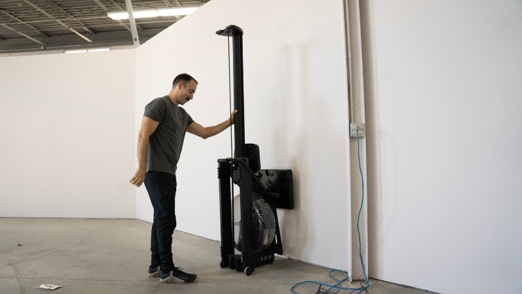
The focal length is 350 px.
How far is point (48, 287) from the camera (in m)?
2.166
